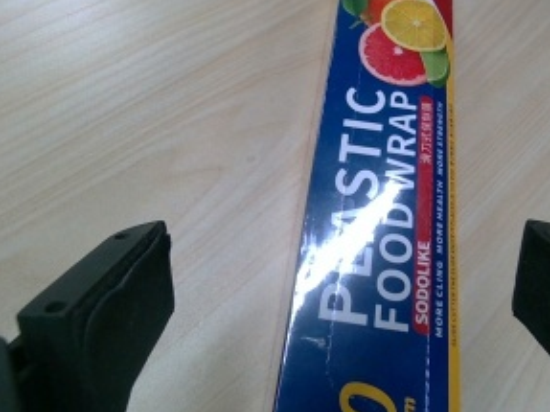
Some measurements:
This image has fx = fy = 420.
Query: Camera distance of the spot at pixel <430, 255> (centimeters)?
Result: Around 12.4 centimeters.
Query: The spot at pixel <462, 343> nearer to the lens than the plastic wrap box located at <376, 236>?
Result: no
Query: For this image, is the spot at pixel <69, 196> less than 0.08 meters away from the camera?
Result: no
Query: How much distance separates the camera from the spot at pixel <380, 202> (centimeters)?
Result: About 13.1 centimeters.
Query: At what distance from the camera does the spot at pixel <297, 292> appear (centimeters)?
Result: I'd say 11.9 centimeters.
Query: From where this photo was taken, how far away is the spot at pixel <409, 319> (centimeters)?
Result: 11.5 centimeters or so.
